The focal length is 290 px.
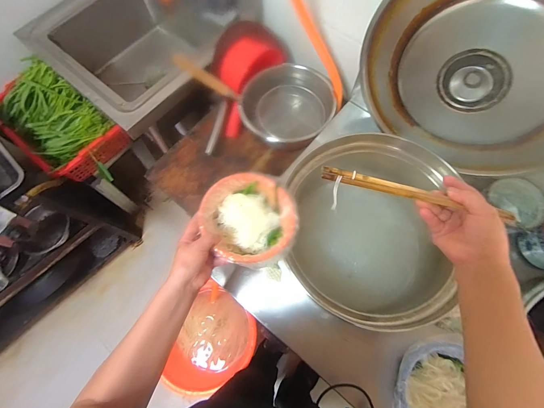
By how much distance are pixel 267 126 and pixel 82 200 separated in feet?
3.019

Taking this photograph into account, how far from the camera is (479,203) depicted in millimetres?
378

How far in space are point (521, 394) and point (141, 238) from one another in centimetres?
160.7

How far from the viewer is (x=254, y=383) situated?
2.853 ft

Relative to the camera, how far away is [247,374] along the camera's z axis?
899 mm

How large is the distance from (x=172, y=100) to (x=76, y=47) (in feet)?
1.854

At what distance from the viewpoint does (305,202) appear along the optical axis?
83.7 cm

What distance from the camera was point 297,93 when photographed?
928 mm

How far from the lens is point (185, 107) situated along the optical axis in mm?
1013

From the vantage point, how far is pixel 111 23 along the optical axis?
1.185m

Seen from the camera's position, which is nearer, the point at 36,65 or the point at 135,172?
the point at 36,65

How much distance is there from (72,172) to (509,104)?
1.256 metres

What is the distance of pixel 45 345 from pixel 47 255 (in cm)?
78.7

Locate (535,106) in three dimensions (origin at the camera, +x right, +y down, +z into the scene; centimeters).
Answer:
(47.8, -17.7, 51.9)

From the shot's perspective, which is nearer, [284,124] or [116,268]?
[284,124]

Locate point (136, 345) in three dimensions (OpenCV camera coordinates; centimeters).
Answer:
(-20.9, 21.9, 44.2)

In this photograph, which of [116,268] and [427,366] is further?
[116,268]

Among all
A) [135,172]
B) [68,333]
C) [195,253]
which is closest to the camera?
[195,253]

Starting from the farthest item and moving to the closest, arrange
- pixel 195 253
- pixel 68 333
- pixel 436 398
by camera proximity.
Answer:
pixel 68 333, pixel 436 398, pixel 195 253

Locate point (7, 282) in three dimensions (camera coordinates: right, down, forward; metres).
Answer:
(-1.031, 0.306, 1.119)

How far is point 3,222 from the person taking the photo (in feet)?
2.480

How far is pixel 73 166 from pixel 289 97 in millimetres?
788

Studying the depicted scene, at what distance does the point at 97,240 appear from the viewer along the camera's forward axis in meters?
1.325
